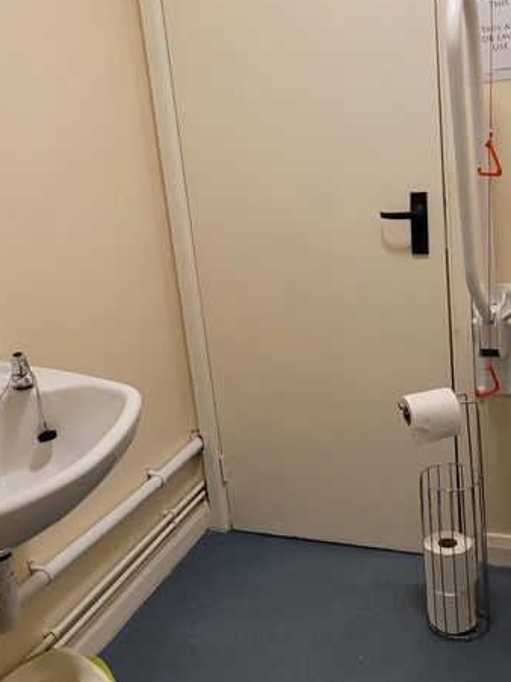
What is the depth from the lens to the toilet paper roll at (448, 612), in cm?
202.0
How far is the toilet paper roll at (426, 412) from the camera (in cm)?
189.3
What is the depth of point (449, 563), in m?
1.995
